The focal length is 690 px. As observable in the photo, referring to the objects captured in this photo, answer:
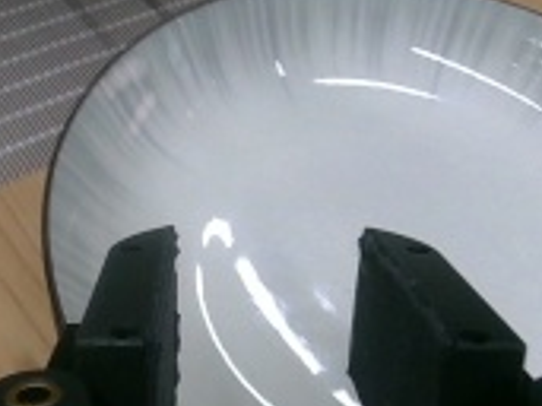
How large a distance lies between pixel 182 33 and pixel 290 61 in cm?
3.7

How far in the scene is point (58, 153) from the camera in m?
0.16

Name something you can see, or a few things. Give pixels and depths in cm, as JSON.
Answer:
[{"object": "plate", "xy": [511, 147], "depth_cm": 21.9}]

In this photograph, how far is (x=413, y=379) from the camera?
80 mm

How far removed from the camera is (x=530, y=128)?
0.22m

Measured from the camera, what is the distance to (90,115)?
17.0cm

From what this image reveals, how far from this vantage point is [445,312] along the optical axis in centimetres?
7.8

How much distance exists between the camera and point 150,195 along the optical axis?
18.1 centimetres

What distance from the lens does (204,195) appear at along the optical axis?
19.0 centimetres

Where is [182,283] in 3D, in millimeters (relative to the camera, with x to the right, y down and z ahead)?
(-23, 21, 173)

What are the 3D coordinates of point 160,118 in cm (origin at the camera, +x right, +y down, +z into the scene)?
(-3.1, -2.3, 19.1)

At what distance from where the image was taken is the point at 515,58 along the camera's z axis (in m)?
0.22

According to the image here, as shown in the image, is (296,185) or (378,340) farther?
(296,185)

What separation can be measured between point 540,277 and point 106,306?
0.15 meters

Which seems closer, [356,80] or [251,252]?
[251,252]

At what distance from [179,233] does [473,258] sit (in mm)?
82

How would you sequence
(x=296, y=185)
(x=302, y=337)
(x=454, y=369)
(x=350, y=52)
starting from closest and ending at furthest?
(x=454, y=369) < (x=302, y=337) < (x=296, y=185) < (x=350, y=52)

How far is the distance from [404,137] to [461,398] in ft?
0.50
